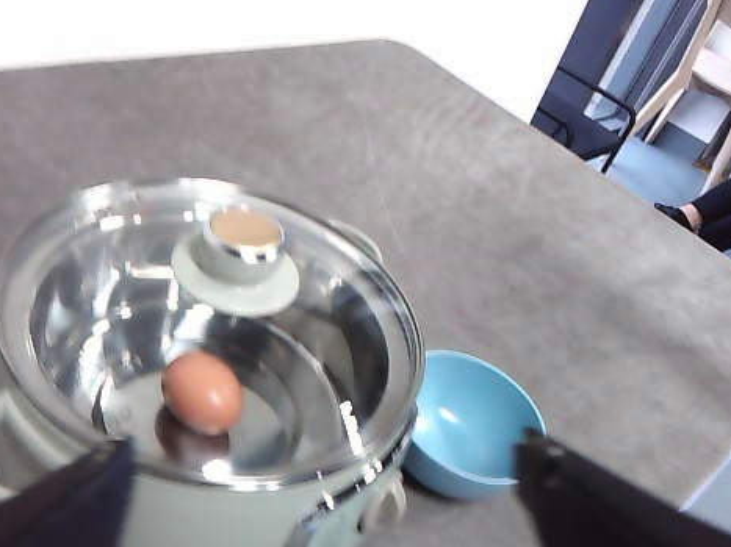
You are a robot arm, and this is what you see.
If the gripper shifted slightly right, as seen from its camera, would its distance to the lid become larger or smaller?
larger

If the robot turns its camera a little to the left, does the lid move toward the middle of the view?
yes

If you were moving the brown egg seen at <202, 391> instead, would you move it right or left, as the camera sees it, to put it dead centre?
right

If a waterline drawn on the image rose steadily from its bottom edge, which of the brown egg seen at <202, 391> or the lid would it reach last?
the lid

